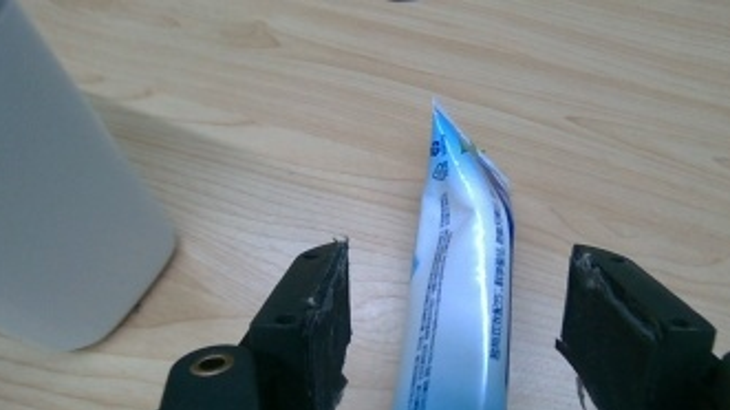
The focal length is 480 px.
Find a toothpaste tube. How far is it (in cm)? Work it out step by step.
Location: (459, 331)
Opposite edges: (409, 315), (510, 319)
Span in the image = sqrt((510 - 409)^2 + (319 - 315)^2) = 101 px
True span: about 3.4 cm
Depth = focal length * true span / span in the image = 480 * 3.4 / 101 = 16.2 cm
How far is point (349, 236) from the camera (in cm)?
21.5
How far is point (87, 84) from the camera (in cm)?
26.3
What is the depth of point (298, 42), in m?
0.282
